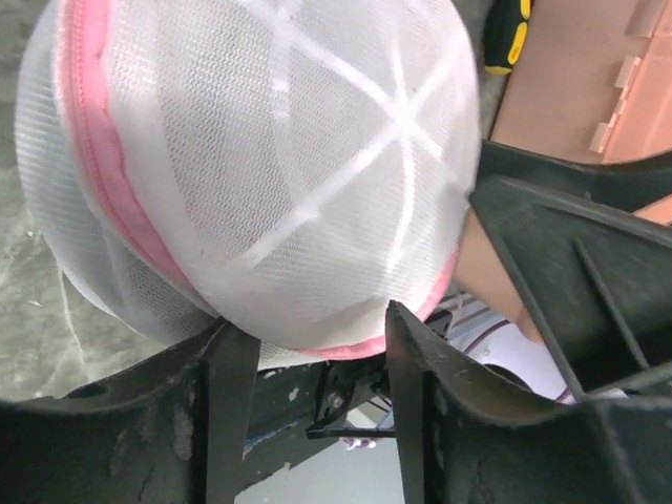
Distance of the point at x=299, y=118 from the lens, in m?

0.106 m.

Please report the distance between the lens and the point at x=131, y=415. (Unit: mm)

64 mm.

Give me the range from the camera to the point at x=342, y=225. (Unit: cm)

12.3 cm.

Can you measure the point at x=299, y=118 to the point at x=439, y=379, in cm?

6.5 cm.

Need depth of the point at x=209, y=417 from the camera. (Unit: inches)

3.9 in.

